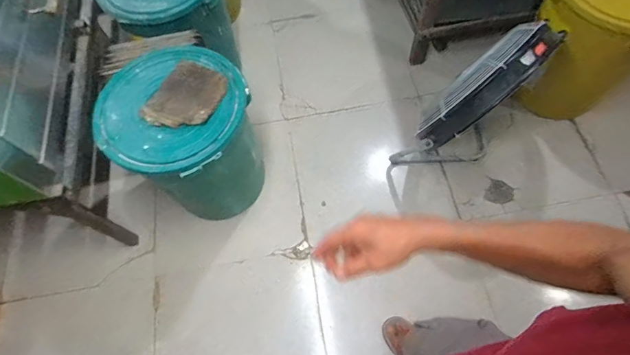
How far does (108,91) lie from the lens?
1.19 meters

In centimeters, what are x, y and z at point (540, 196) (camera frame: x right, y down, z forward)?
(86.7, 7.4, 148.6)

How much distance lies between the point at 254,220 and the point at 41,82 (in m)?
0.81

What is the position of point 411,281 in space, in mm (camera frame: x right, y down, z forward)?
(328, 357, 1315)

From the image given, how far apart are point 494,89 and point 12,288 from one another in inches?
72.06

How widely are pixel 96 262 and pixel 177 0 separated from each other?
1030mm

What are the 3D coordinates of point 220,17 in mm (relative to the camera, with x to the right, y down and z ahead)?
(-366, -621, 1499)

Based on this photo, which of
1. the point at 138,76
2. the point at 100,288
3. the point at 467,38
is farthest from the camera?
the point at 467,38

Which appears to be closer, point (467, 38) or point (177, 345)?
point (177, 345)

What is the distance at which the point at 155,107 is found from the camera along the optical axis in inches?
43.94

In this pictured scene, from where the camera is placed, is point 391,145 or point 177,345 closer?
point 177,345

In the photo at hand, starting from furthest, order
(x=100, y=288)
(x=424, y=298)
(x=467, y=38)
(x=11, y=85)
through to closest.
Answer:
(x=467, y=38) → (x=100, y=288) → (x=424, y=298) → (x=11, y=85)

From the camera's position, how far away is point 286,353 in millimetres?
1334

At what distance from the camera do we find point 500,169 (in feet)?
5.34

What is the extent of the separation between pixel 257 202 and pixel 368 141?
59.3cm

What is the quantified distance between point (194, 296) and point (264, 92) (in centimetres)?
90.3

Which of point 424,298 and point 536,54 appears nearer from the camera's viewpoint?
point 536,54

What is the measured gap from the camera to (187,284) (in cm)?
143.1

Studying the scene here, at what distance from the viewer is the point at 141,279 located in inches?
57.12

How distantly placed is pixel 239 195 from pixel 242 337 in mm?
506

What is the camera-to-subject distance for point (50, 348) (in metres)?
1.38

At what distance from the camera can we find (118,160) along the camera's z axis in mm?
1071

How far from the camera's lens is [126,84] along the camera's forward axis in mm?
1174
